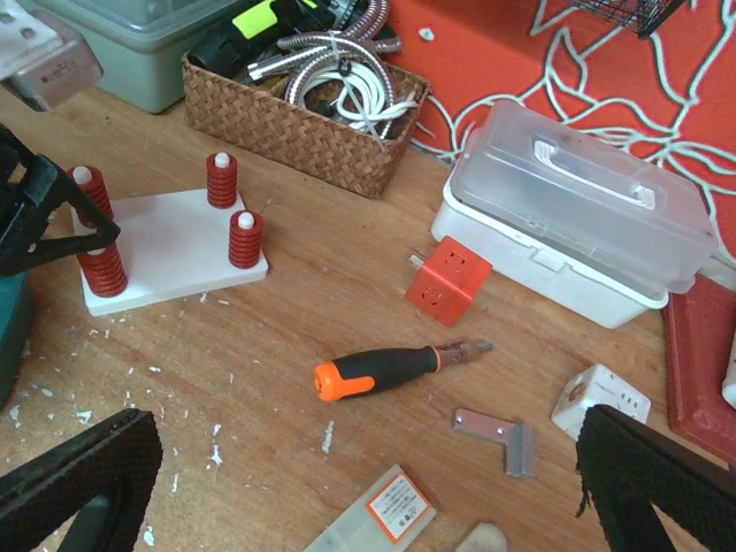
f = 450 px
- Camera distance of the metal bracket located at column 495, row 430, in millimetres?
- about 406 mm
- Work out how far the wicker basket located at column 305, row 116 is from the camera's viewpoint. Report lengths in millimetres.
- about 483 mm
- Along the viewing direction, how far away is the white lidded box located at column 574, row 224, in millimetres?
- about 451 mm
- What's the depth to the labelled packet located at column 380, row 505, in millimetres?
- about 337 mm
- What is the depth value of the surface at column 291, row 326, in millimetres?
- about 428 mm
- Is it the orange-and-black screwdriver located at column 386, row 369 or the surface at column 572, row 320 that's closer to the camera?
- the orange-and-black screwdriver located at column 386, row 369
